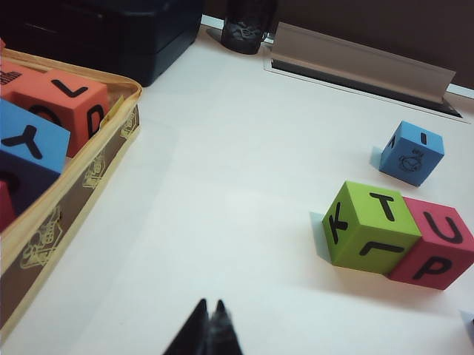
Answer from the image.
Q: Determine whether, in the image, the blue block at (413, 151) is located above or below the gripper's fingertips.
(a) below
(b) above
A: (b)
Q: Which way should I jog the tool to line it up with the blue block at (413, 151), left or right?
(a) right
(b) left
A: (a)
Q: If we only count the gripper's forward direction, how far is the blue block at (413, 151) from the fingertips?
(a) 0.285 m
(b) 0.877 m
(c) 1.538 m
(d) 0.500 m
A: (a)
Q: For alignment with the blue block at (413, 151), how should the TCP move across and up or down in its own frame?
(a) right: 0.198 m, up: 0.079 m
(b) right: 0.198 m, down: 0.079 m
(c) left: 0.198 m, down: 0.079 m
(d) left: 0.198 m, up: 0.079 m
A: (b)
